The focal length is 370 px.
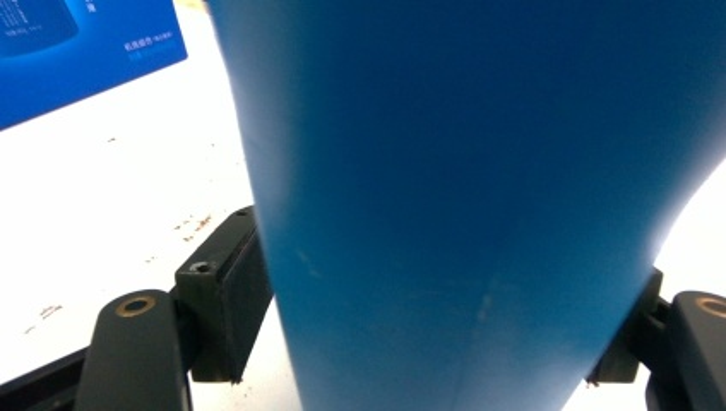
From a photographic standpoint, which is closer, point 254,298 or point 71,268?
point 254,298

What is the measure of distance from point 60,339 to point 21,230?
86 millimetres

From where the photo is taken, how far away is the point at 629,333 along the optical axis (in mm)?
75

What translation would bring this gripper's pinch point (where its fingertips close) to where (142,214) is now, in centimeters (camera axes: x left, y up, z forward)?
(13.5, 0.1, 10.1)

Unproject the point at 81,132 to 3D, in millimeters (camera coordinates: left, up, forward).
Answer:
(210, 54, 276)

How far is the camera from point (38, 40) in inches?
10.85

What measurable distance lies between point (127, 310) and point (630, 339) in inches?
3.81

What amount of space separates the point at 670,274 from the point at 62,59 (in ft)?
1.413

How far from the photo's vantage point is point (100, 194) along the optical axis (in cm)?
22.6

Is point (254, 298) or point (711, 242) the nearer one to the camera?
point (254, 298)

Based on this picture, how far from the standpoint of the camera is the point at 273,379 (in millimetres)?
147

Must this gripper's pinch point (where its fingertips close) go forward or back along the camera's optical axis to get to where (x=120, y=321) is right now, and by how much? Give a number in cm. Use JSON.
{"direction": "back", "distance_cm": 5.1}

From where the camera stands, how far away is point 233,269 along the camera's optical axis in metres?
0.075

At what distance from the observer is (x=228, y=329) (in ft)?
0.237

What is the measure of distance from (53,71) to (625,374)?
39.2 cm

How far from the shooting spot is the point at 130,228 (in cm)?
20.5

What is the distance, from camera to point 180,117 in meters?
0.293

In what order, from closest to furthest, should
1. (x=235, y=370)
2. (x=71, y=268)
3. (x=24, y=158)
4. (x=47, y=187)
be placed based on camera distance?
(x=235, y=370), (x=71, y=268), (x=47, y=187), (x=24, y=158)

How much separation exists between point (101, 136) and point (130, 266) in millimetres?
142

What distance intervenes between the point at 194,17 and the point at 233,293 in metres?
0.522

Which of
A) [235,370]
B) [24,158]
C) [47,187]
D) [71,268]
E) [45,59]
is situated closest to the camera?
[235,370]

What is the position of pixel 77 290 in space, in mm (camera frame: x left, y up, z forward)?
(135, -40, 175)

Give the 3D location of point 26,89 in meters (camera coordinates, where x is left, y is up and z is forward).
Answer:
(0.255, 0.087, 0.281)

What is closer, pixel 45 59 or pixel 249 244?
pixel 249 244

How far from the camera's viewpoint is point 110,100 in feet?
1.034

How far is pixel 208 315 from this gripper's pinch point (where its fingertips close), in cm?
5.8

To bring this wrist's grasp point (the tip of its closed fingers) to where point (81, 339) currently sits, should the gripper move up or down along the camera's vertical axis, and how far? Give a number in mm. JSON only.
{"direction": "down", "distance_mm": 51}
